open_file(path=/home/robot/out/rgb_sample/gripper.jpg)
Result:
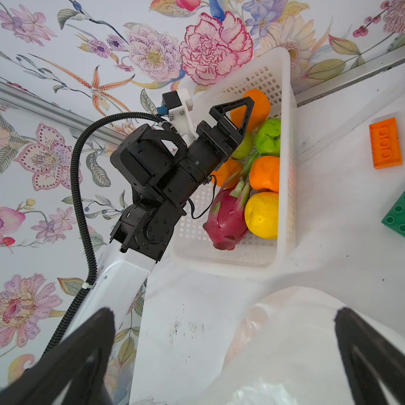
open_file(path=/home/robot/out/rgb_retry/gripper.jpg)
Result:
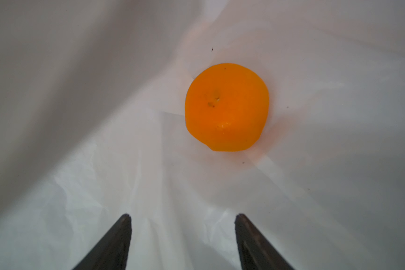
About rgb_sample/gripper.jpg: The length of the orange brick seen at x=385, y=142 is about 0.067m.
